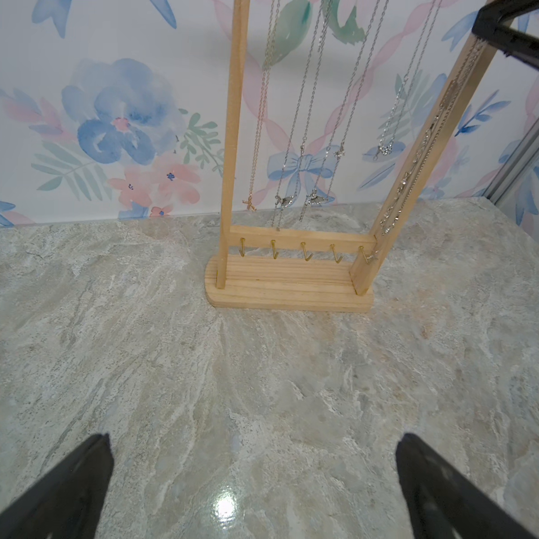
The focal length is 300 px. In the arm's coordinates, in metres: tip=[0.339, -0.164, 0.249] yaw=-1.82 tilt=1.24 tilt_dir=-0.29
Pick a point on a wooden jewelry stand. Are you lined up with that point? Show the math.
Wooden jewelry stand: at (244, 281)
Spot straight below the gripper: (223, 533)
Error right in the picture ≈ 0.011 m
Error up in the picture ≈ 0.267 m
Picture right, in the arm's axes = (cos(yaw), sin(yaw)) = (cos(-1.82), sin(-1.82)) = (-0.247, -0.969)
Picture up, in the arm's axes = (-sin(yaw), cos(yaw)) = (0.969, -0.247)
Move = error right × picture right + error up × picture up = 0.011 × (-0.247, -0.969) + 0.267 × (0.969, -0.247) = (0.256, -0.077) m
Target = tip + move = (0.339, -0.164) + (0.256, -0.077) = (0.595, -0.241) m
Distance to move = √(0.256² + (-0.077)²) = 0.267 m
Lined up (within 0.02 m)? 0.267 ≥ 0.02, so no
